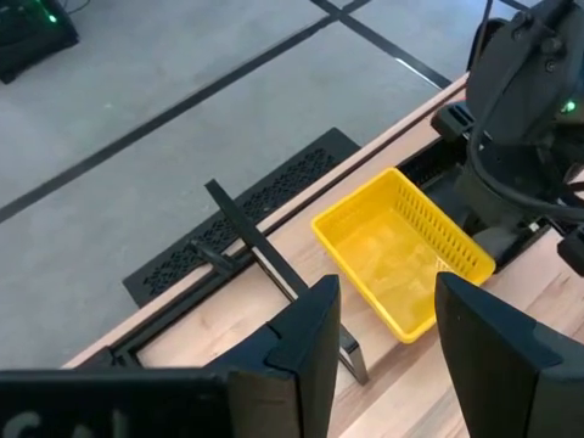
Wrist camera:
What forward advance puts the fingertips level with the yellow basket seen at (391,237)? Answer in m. 0.330 meters.
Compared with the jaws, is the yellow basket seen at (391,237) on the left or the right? Right.
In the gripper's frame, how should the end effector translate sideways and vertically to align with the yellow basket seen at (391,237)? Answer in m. Right by 0.036 meters and down by 0.118 meters.
